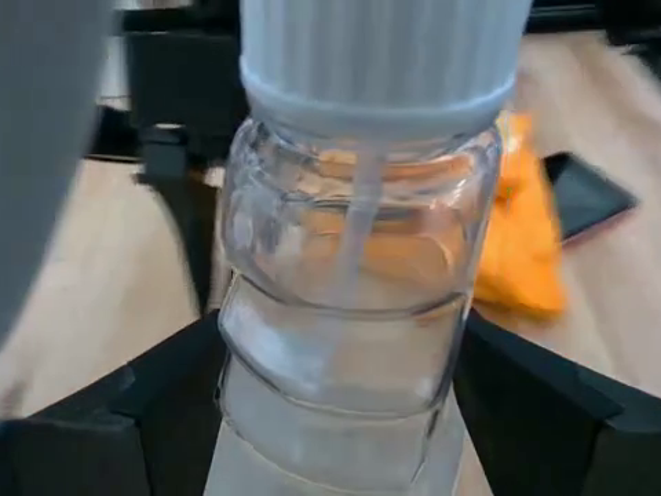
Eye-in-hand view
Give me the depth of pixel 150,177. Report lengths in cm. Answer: 20.6
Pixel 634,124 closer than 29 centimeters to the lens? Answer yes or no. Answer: No.
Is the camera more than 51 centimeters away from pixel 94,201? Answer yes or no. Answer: No.
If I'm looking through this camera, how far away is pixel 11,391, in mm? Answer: 268
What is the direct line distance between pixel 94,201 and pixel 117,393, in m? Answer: 0.371
